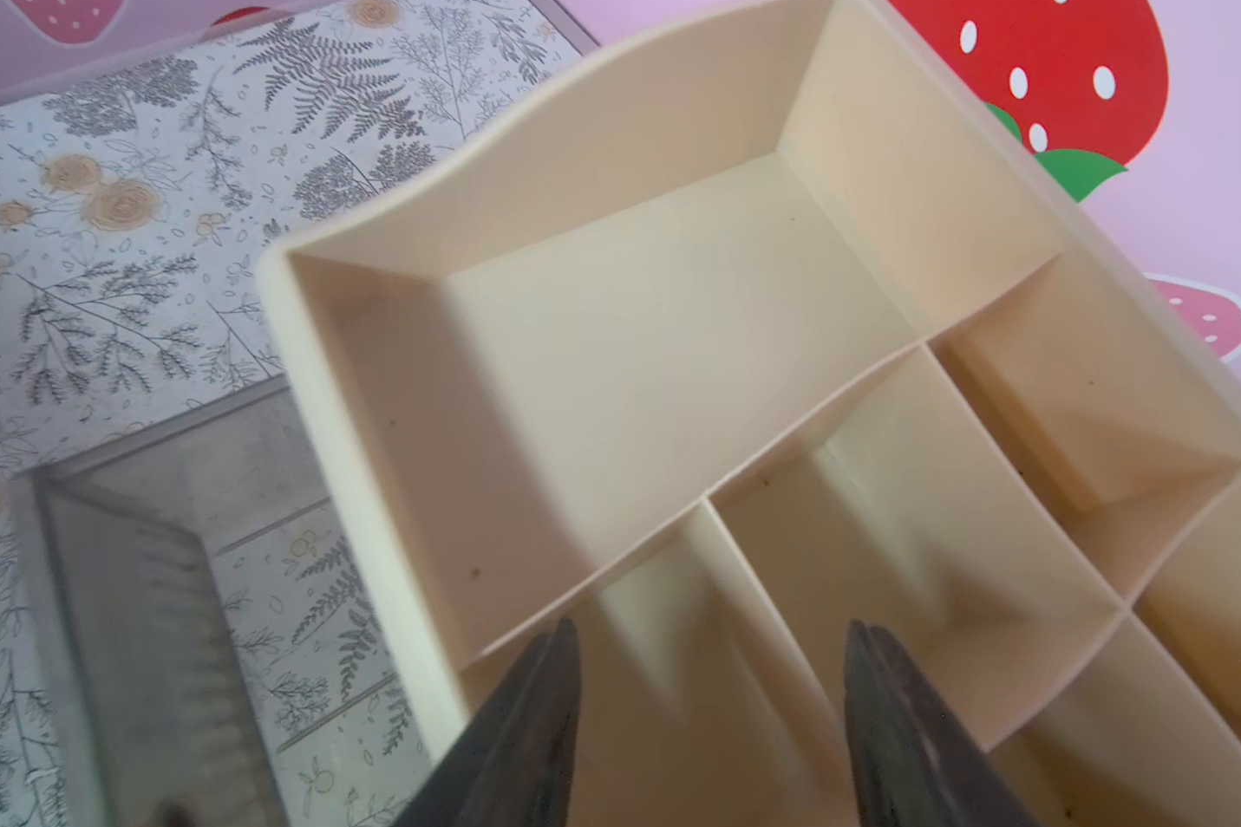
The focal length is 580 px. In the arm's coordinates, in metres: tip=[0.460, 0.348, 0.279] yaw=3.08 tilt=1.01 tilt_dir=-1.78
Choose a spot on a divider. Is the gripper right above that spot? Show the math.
Divider: pixel (877, 562)
Spot straight below the gripper: (597, 691)
Offset right in the image ≈ 0.058 m
Offset up in the image ≈ 0.028 m
Image right, in the arm's axes = (cos(yaw), sin(yaw)) = (cos(3.08), sin(3.08)) = (-0.998, 0.062)
Image up, in the arm's axes = (-sin(yaw), cos(yaw)) = (-0.062, -0.998)
Move = offset right * image right + offset up * image up = 0.058 * (-0.998, 0.062) + 0.028 * (-0.062, -0.998) = (-0.060, -0.024) m
New position = tip + move = (0.460, 0.348) + (-0.060, -0.024) = (0.400, 0.324) m
Length of the move = sqrt((-0.060)^2 + (-0.024)^2) = 0.065 m
Lined up (within 0.02 m)? 0.065 >= 0.02, so no
